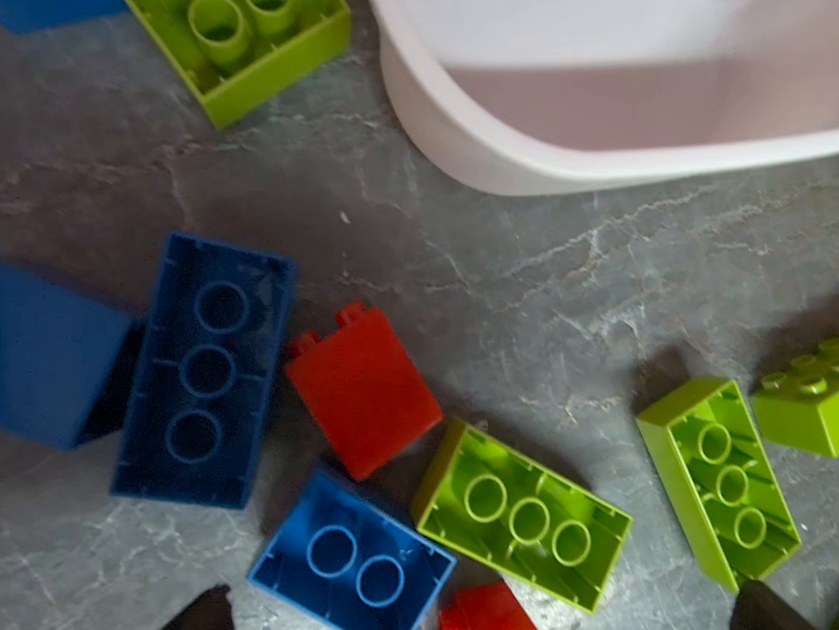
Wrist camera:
1. Dragging a cursor across the photo from the right edge to the left edge, which would it pass first, the solid blue brick at [356, 569] or the green brick at [700, 435]?
A) the green brick
B) the solid blue brick
A)
2. Would it be a mistake to describe the solid blue brick at [356, 569] as being to the right of the green brick at [700, 435] in this photo?
A) no
B) yes
B)
3. Measuring in pixels up from the bottom edge of the photo, is the green brick at [700, 435] at a greater height than the solid blue brick at [356, 569]?
A) no
B) yes
B)
4. Ranked by vertical place in the image, with rank 1 nearest the top edge, which of the green brick at [700, 435] or the solid blue brick at [356, 569] has the higher-numbered rank?
A) the solid blue brick
B) the green brick
A)
